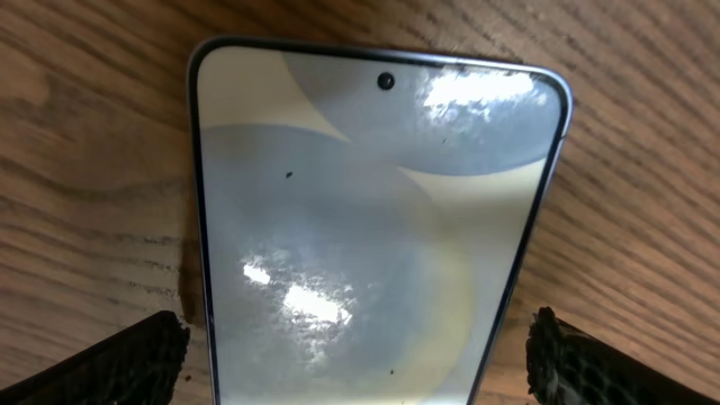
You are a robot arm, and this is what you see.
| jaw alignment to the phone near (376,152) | Right: 4 millimeters and up: 49 millimeters |
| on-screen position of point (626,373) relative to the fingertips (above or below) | Below |
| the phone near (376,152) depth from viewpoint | 74 millimeters |
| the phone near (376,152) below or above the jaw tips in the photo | Above |
